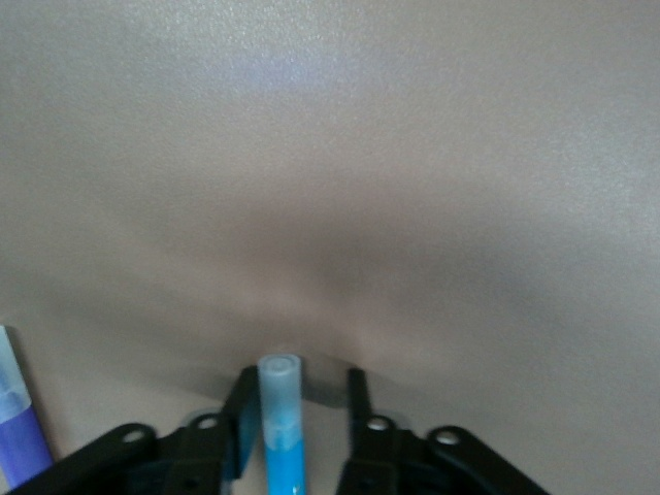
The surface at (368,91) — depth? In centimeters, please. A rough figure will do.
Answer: 13 centimeters.
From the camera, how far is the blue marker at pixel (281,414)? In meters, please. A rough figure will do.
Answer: 0.15 meters.
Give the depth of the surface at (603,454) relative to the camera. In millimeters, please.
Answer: 167 millimeters.
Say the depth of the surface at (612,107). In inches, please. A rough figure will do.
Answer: 5 inches.
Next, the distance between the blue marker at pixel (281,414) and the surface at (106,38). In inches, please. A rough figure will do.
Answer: 6 inches.
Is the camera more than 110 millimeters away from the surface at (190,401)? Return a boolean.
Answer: True
